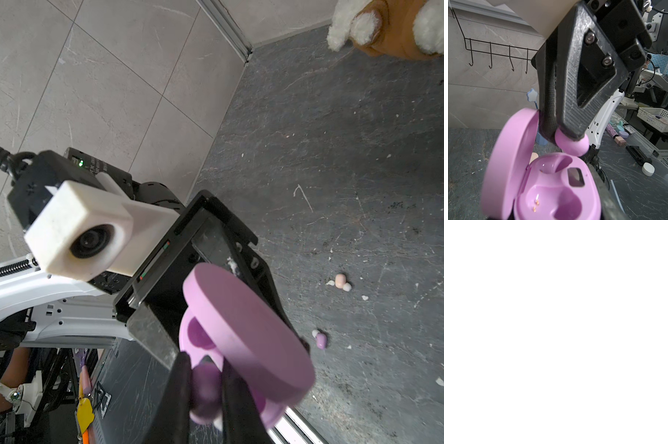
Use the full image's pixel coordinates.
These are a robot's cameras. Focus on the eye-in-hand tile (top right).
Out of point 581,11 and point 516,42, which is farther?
point 516,42

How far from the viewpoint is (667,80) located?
549 millimetres

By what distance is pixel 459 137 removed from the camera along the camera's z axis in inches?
21.28

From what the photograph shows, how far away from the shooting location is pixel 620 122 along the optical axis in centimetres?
86.8

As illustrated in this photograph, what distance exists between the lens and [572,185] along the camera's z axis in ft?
0.213

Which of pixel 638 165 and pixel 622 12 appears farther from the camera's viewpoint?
pixel 638 165

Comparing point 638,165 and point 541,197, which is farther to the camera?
point 638,165

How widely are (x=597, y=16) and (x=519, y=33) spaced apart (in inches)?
20.52

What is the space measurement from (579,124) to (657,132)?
4.161 feet

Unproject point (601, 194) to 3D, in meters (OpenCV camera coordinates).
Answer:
(0.023, 0.041, 0.067)

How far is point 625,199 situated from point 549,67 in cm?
52.4

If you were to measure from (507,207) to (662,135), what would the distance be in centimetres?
131.1

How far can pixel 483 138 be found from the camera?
1.835ft

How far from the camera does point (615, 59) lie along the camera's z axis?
95 mm

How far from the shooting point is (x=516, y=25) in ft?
1.646

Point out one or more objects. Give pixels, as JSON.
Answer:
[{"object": "lilac earbud", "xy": [571, 141]}]

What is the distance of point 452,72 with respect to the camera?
1.760ft

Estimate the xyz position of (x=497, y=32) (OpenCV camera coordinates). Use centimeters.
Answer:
(-25.1, -30.3, 50.1)
